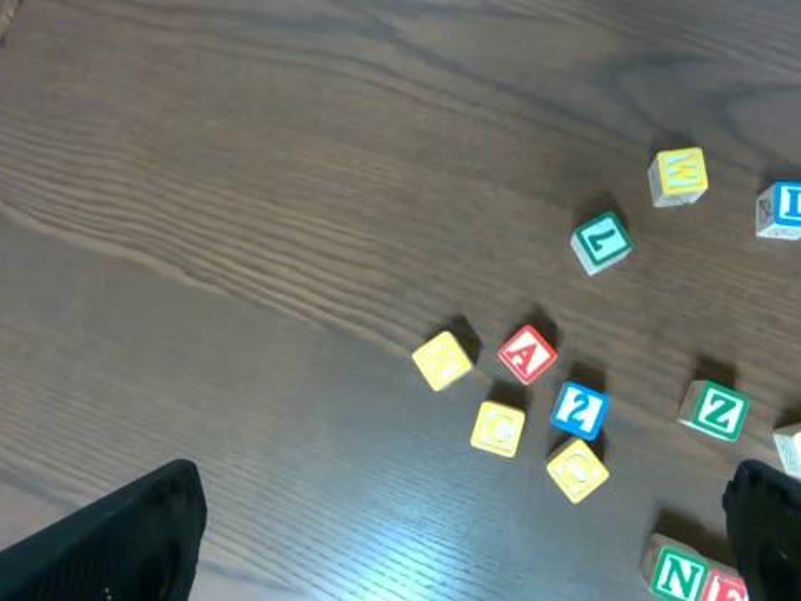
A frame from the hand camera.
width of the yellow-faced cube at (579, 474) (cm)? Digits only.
3.1

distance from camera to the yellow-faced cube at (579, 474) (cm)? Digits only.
34.8

